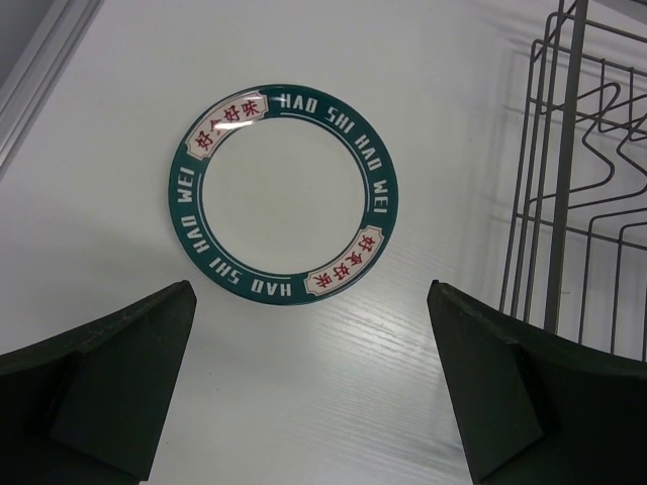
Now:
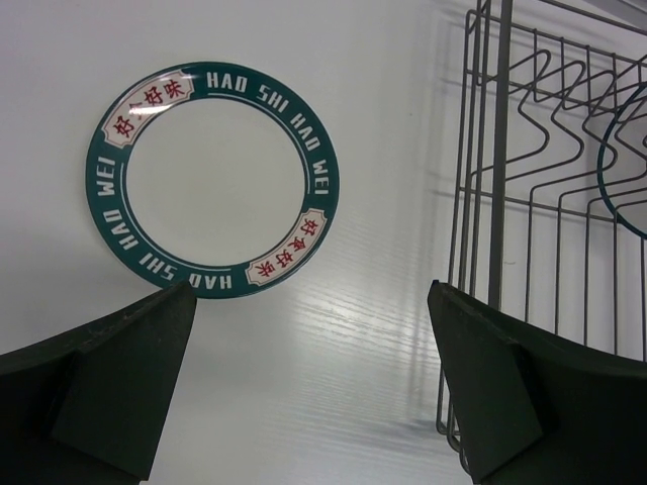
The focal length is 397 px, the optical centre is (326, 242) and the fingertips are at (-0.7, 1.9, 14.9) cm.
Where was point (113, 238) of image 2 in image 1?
[188, 242]
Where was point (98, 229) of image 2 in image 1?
[176, 233]
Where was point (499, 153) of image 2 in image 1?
[563, 182]
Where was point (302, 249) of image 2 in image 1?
[359, 263]
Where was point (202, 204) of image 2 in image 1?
[268, 215]
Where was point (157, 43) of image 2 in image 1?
[238, 66]
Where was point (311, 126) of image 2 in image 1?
[374, 148]
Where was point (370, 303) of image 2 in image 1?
[419, 321]
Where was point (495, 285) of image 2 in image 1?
[552, 312]
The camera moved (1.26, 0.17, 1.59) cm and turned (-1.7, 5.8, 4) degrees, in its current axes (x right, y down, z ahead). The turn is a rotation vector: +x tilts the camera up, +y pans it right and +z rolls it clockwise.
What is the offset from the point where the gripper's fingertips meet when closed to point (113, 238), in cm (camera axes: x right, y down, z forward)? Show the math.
Same point in image 1: (188, 242)
Lens distortion: small
Corrected for the turn = (188, 242) rotated by (1.7, -5.8, -4) degrees = (141, 241)
Disparity in x = 141 − 113 = 28 px
Pixels from centre = 141 − 326 = -185 px
Depth = (focal length × move right − pixels from centre × move ahead) ÷ disparity = (397 × 1.26 − (-185) × 1.59) ÷ 28 = (500.22 − (-294.15)) ÷ 28 = 794.37 ÷ 28 = 28.4 cm
Right of the camera ≈ -15.4 cm
Down from the camera ≈ -0.3 cm
Offset = (right, down, depth) − fingertips = (-15.4, -0.3, 28.4) − (-0.7, 1.9, 14.9) = (-14.7, -2.2, 13.5) cm
Would closing now pinch that exact spot? no
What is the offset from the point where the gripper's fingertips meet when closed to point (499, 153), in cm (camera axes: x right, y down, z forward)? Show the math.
Same point in image 1: (563, 182)
Lens distortion: small
Corrected for the turn = (563, 182) rotated by (1.7, -5.8, -4) degrees = (508, 159)
Disparity in x = 508 − 499 = 9 px, too small to triangulate
Estimated depth ≈ 27.4 cm
Right of the camera = (x − centre x) × depth ÷ focal length = (499 − 326) × 27.4 ÷ 397 = 11.9 cm
Down from the camera = (y − centre y) × depth ÷ focal length = (153 − 242) × 27.4 ÷ 397 = -6.1 cm
Offset = (right, down, depth) − fingertips = (11.9, -6.1, 27.4) − (-0.7, 1.9, 14.9) = (12.6, -8.0, 12.5) cm
Would closing now pinch that exact spot? no
